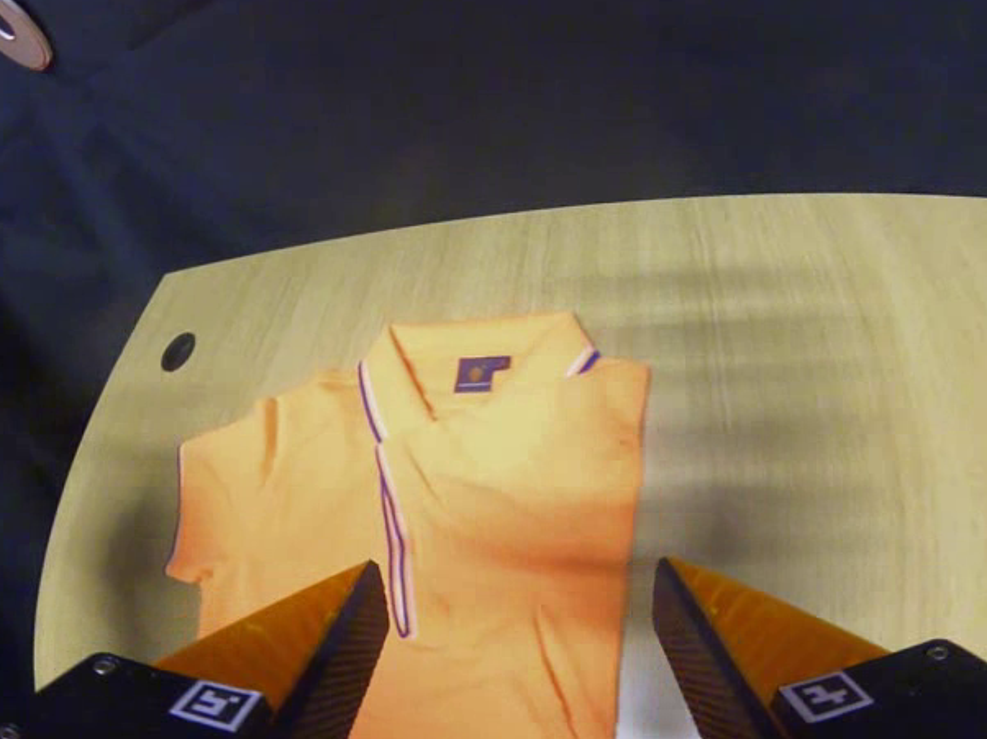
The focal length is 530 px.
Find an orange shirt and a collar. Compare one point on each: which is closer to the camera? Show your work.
Orange shirt: pixel (440, 462), depth ≈ 33.2 cm
Collar: pixel (410, 369), depth ≈ 38.9 cm
Comparison: 33.2 < 38.9
Answer: orange shirt
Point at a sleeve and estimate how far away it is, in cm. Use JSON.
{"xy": [228, 454], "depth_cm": 39.4}
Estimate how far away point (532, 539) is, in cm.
28.5
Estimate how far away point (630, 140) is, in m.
0.361
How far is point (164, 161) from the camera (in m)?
0.407
